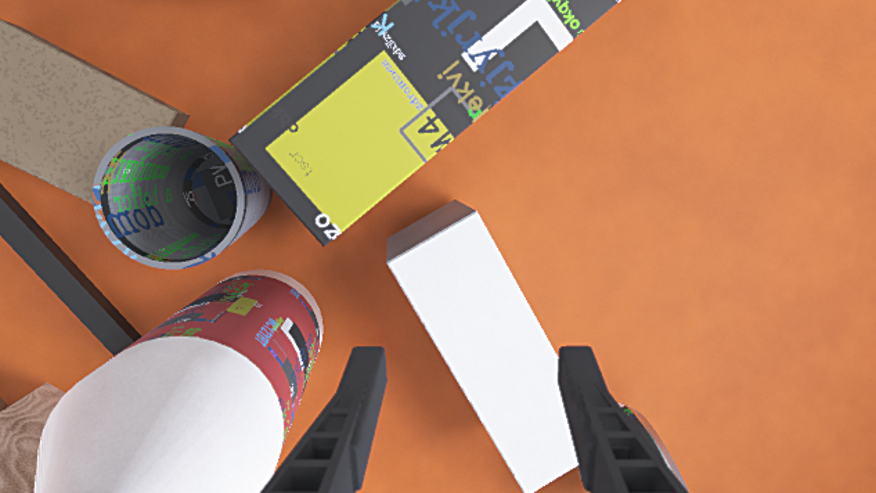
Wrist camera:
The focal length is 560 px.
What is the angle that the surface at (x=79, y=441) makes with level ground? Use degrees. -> 63
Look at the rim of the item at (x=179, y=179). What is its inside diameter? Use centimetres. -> 4.8
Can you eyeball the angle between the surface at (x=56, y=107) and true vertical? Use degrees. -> 90
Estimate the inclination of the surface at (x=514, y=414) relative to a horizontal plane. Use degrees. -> 0
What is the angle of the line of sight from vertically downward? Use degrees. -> 10
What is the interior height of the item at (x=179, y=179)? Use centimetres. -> 7.9
